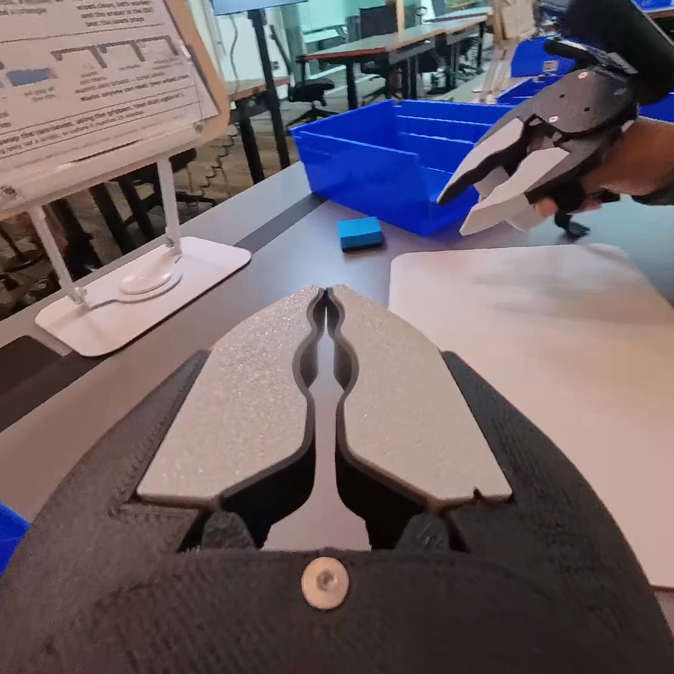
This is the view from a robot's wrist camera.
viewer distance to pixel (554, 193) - 11.9 inches
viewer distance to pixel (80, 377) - 14.2 inches
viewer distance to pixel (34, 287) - 76.9 inches
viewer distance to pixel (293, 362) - 3.7 inches
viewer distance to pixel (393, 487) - 2.7 inches
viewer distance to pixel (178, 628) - 1.9 inches
